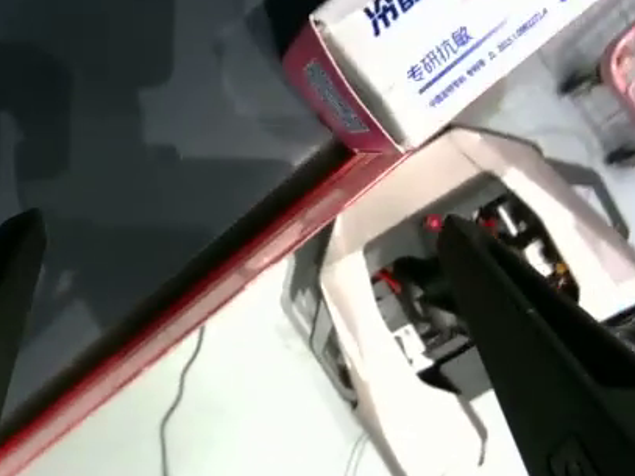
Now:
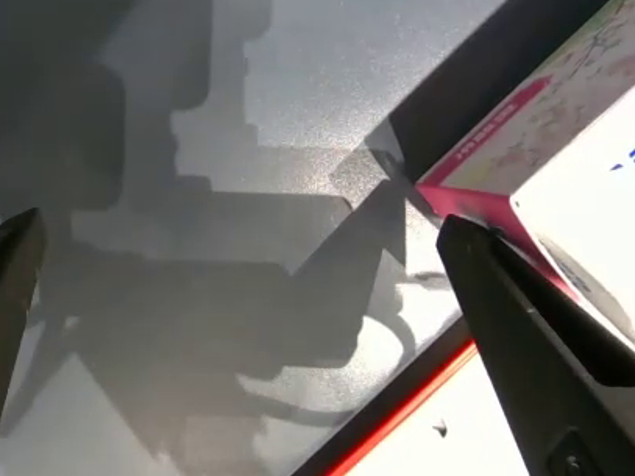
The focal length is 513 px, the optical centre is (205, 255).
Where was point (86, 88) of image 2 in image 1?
out of view
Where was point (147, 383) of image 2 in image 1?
[64, 169]
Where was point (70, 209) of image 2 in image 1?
[15, 0]
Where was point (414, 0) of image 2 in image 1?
out of view
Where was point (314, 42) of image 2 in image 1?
out of view
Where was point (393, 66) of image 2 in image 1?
out of view
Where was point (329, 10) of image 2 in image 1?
out of view
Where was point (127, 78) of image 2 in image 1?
out of view
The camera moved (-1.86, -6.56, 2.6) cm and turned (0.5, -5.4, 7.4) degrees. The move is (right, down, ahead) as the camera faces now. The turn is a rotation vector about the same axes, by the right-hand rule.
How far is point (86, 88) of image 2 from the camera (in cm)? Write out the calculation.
Same point in image 1: out of view, so can't triangulate
Depth by eye ~ 15.2 cm
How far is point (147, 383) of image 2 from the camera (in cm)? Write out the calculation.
Same point in image 1: (64, 169)
Lens distortion: small
Without the rotation = (64, 169) rotated by (-0.5, 5.4, -7.4) degrees = (106, 191)
Shift in y = 191 - 383 = -192 px
Pixels from centre = 191 - 255 = -64 px
Depth = (focal length * move down - pixels from centre * move ahead) / shift = (513 * (-6.56) - (-64) * 2.6) / (-192) = (-3365.28 - (-166.4)) / (-192) = -3198.88 / (-192) = 16.7 cm
